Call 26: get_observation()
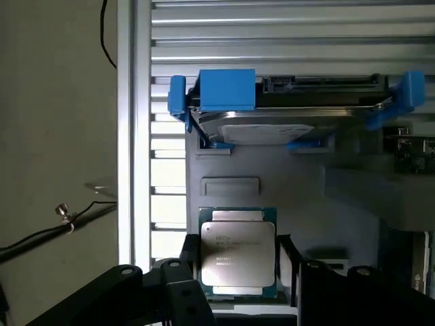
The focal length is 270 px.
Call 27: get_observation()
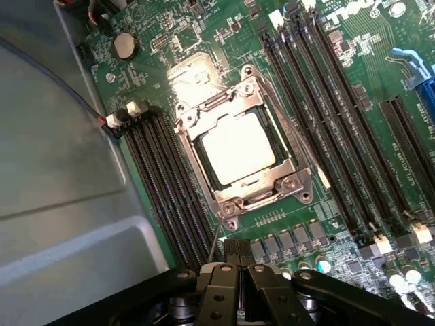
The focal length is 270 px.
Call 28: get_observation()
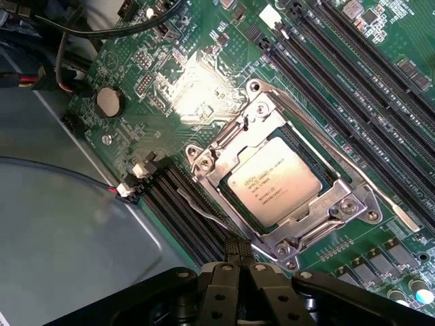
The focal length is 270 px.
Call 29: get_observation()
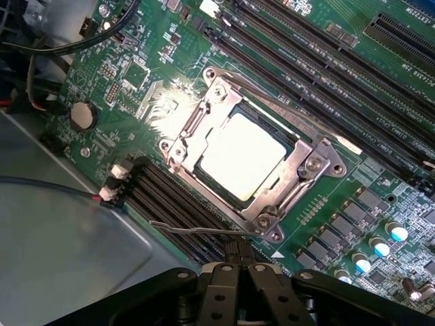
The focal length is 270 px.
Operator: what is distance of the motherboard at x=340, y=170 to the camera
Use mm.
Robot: Roughly 149 mm.
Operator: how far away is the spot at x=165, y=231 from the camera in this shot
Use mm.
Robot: Roughly 187 mm.
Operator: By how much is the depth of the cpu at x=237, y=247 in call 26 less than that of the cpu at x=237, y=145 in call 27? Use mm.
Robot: 41 mm.
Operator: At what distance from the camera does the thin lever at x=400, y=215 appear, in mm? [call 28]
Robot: Roughly 134 mm.
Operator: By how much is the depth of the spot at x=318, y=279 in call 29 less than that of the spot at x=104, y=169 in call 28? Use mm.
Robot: 101 mm.
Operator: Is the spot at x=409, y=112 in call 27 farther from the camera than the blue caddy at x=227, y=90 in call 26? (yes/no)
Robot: Yes.
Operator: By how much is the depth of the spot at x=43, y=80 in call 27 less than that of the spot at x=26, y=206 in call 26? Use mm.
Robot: 997 mm.
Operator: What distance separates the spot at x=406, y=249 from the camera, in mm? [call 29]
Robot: Roughly 146 mm.
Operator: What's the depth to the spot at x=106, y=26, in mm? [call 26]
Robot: Roughly 1133 mm.
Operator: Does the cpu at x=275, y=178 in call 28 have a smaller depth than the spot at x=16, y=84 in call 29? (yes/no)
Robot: Yes.
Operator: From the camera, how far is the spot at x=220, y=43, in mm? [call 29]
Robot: Roughly 153 mm.
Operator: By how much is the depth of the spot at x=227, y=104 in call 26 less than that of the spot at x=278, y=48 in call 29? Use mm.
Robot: 23 mm.
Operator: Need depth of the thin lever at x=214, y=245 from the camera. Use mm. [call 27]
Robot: Roughly 199 mm.
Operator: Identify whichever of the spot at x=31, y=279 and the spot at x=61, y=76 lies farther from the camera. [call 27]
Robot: The spot at x=61, y=76.
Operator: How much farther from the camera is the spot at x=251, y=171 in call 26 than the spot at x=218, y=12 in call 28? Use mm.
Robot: 127 mm.
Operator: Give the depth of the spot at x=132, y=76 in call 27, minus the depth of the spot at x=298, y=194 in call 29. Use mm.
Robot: 61 mm.
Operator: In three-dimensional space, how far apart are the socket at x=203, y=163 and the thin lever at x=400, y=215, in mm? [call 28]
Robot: Roughly 109 mm.
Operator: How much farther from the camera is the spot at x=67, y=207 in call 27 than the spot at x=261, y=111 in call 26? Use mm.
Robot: 28 mm.
